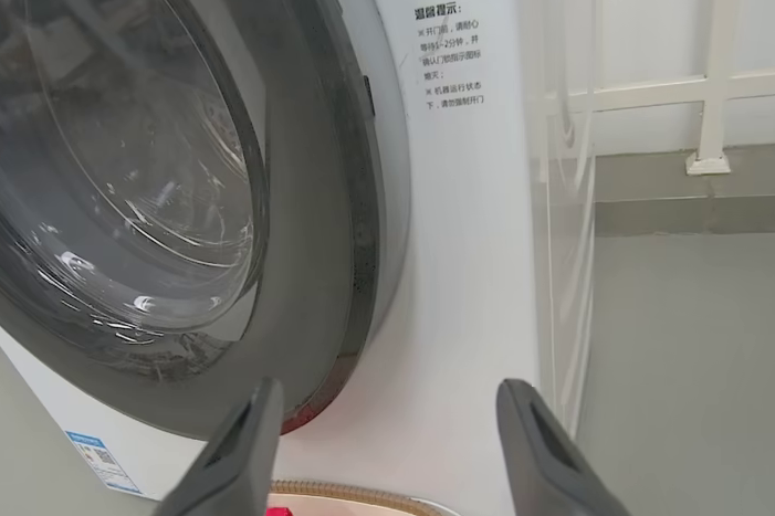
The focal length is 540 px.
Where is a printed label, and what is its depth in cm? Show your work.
Location: (448, 29)
Opposite edges: (420, 59), (480, 52)
Apparent size = sqrt((480 - 420)^2 + (59 - 52)^2) = 60 px
Actual size: about 3.0 cm
Distance from the camera = focal length * actual size / apparent size = 540 * 3.0 / 60 = 27.0 cm
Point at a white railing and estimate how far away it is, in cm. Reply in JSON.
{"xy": [713, 87], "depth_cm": 95.8}
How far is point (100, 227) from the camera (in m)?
0.517
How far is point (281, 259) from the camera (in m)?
0.328
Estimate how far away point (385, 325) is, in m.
0.379
